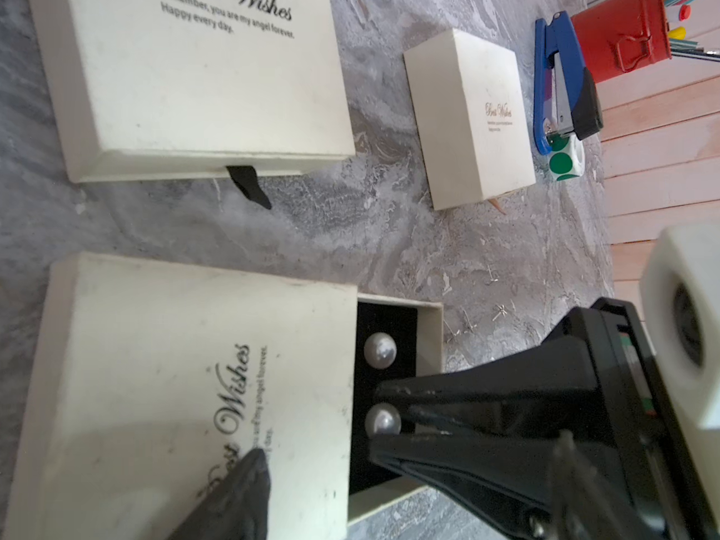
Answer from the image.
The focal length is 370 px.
Q: What is the separation between the fingertips and the stapler in cm?
A: 38.5 cm.
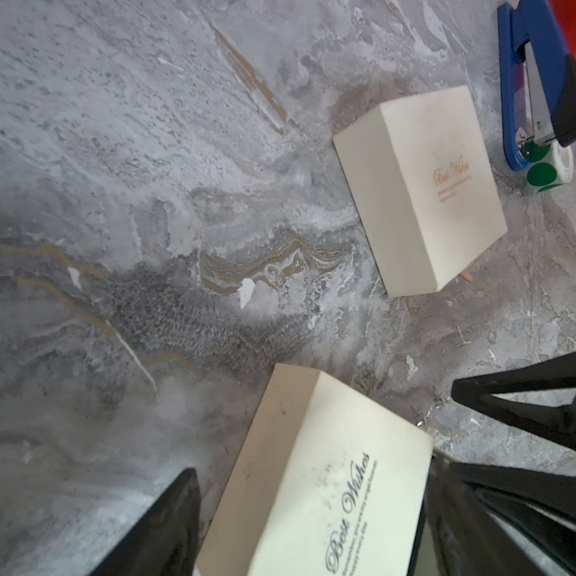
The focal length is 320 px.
Q: What is the separation between the fingertips and the box at (413, 154) in cm?
A: 14.3 cm.
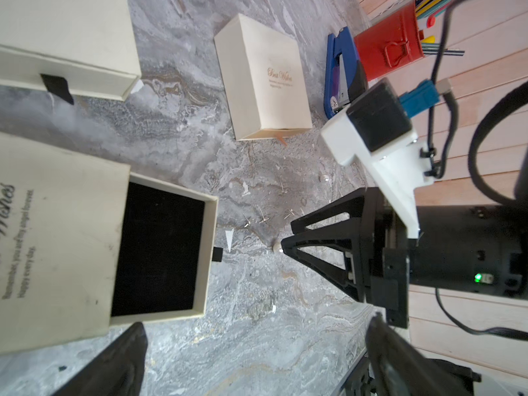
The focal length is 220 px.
Q: What is the separation between the fingertips and the blue stapler in cm?
A: 35.9 cm.
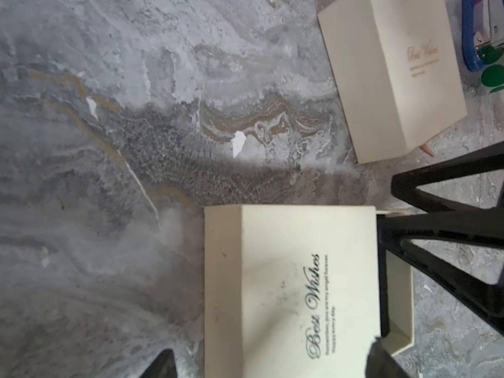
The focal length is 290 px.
Q: What is the separation between the fingertips and the box at (385, 26) in cm?
A: 16.2 cm.
